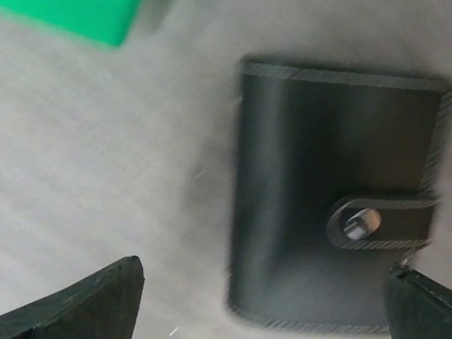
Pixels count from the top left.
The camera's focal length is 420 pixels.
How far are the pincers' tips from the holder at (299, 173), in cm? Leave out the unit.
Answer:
3.7
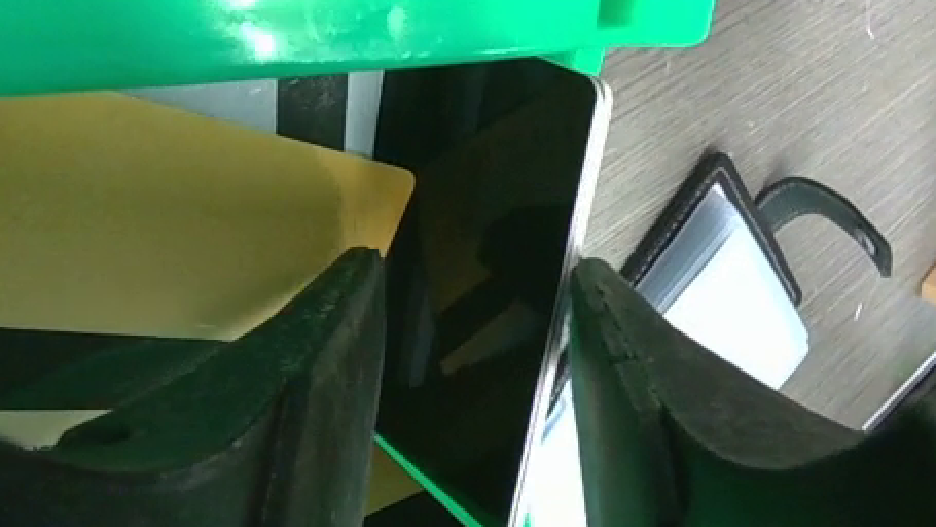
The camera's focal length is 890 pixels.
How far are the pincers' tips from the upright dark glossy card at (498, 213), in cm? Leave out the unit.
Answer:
1.3
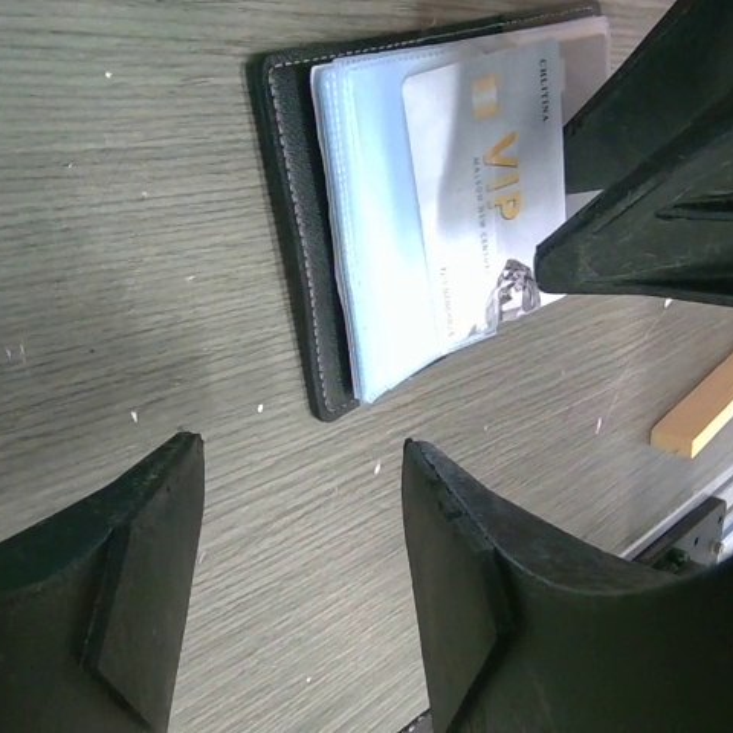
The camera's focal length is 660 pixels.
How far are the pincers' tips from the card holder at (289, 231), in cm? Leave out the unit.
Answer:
6.2
